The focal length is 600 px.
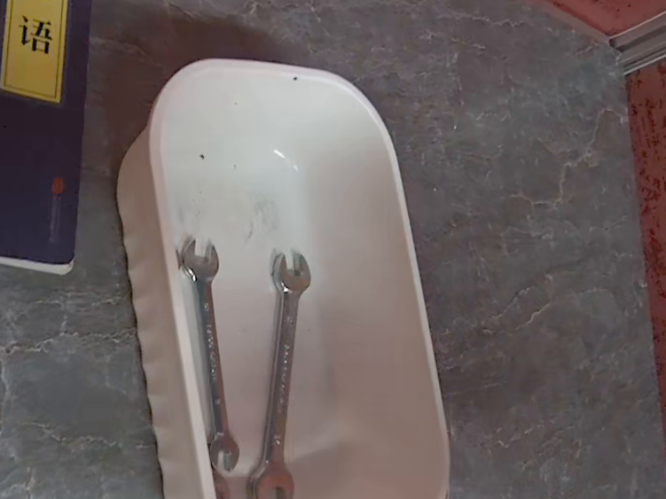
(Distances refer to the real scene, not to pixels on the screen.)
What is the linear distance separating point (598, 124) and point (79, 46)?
0.57m

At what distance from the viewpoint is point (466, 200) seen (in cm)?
54.2

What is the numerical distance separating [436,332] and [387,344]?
11.3 cm

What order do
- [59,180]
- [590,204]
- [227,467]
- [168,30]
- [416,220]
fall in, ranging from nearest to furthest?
[59,180], [227,467], [168,30], [416,220], [590,204]

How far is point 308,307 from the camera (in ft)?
1.30

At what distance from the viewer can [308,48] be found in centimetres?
44.7

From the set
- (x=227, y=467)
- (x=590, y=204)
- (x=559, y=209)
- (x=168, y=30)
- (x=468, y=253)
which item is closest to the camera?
(x=227, y=467)

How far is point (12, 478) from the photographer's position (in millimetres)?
243

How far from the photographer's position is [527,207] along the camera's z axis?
1.977 feet

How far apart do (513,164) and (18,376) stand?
47.1cm

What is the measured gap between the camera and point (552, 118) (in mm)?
662

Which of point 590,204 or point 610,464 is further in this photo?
point 590,204

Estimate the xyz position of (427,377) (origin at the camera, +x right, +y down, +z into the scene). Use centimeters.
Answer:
(5.0, 6.9, 36.3)

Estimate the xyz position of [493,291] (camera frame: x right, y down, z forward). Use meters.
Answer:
(0.122, 0.035, 0.545)

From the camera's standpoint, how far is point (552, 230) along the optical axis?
62.4cm

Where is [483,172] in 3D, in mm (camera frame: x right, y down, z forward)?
(116, -57, 567)

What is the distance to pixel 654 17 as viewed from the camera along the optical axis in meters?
0.81

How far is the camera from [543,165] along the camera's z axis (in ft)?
2.08

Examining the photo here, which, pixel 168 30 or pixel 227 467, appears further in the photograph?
pixel 168 30

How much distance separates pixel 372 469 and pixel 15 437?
0.717 ft

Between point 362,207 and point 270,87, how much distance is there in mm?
93

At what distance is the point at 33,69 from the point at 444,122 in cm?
34.6
